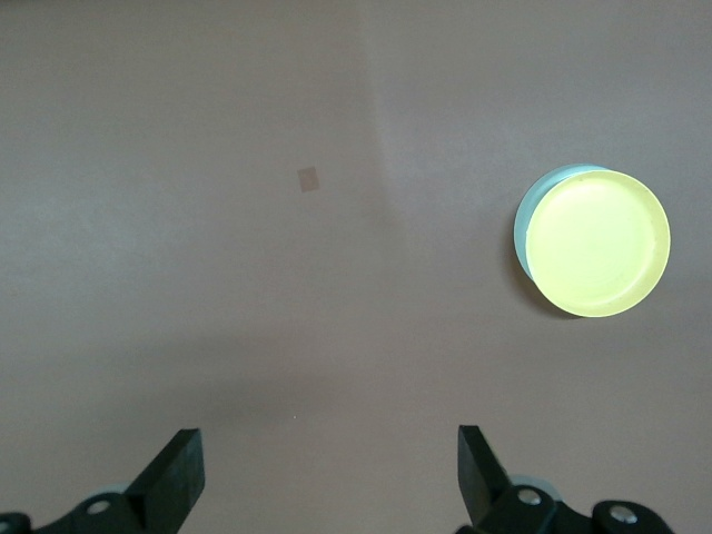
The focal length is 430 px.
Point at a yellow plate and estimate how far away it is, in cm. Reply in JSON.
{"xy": [599, 228], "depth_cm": 55.7}
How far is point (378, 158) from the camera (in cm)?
55.9
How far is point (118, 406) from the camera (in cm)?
57.6
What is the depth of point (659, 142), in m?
0.564
